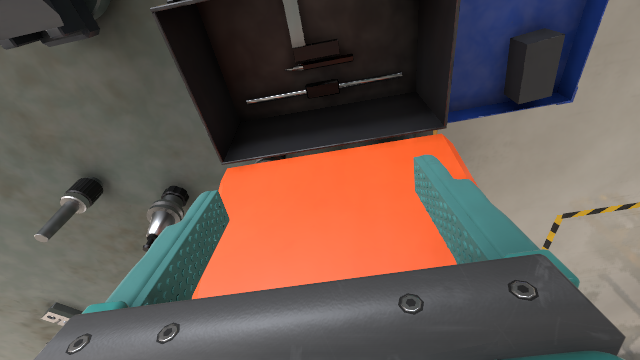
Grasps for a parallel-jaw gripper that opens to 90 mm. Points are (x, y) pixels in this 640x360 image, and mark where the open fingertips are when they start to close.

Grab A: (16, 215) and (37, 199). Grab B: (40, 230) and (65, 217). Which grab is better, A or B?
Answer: B

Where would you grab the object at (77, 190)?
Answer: [[37, 216], [71, 228]]

